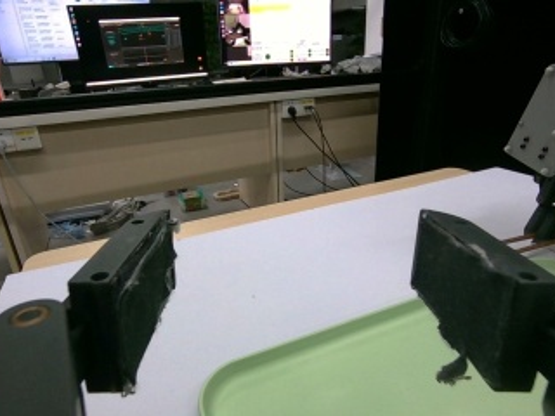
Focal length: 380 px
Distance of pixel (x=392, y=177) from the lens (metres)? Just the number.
1.579
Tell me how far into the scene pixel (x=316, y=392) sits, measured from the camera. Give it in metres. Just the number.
0.258
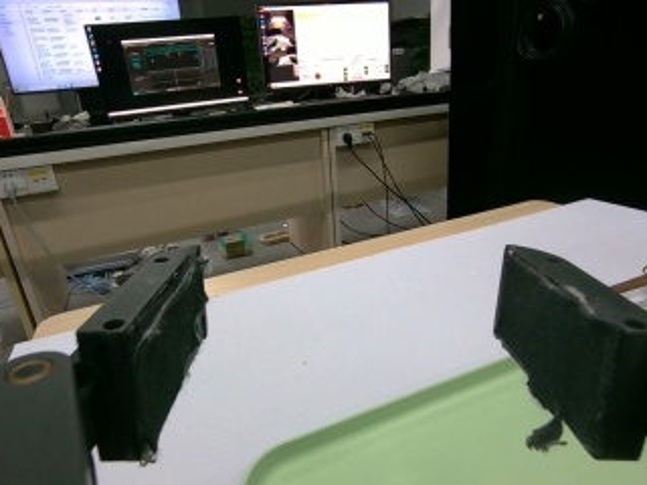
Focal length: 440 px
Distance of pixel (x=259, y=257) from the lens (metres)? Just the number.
2.269
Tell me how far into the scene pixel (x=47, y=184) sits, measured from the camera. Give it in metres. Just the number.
1.409
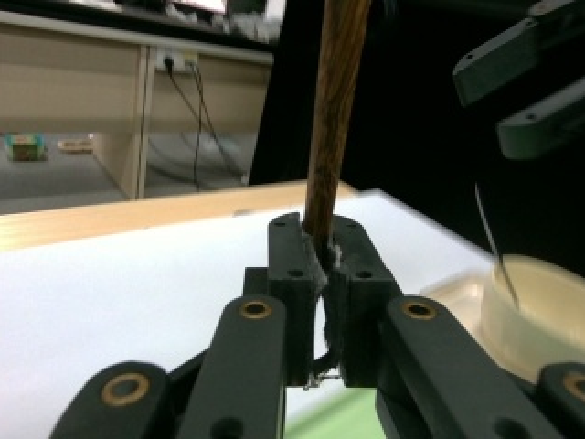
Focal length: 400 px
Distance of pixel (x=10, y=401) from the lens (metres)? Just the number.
0.218
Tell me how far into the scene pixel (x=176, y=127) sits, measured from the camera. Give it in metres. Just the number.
1.662
